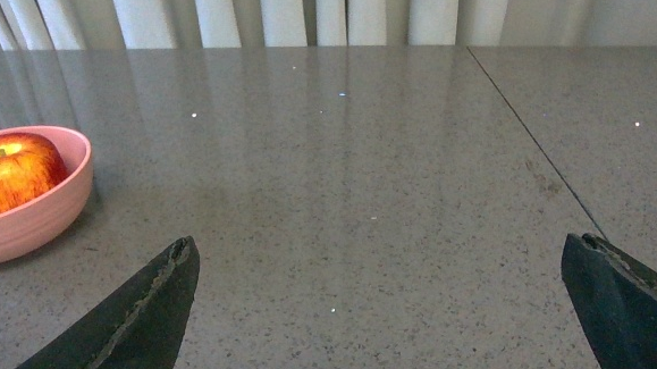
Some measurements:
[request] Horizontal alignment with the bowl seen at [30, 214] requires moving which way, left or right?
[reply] To grasp the bowl seen at [30, 214], the jaws have to slide left.
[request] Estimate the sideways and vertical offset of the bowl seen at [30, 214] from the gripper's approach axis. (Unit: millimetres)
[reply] To center the bowl seen at [30, 214] on the tool axis, the gripper moves 206mm to the left and 117mm down.
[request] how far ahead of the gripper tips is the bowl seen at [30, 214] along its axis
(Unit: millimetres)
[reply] In the gripper's forward direction, the gap from the tips to the bowl seen at [30, 214] measures 156mm.
